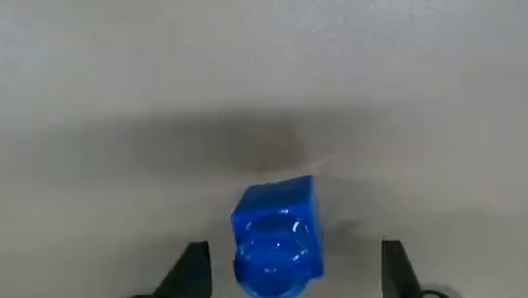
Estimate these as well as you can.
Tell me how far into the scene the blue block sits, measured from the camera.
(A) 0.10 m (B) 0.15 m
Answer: (B) 0.15 m
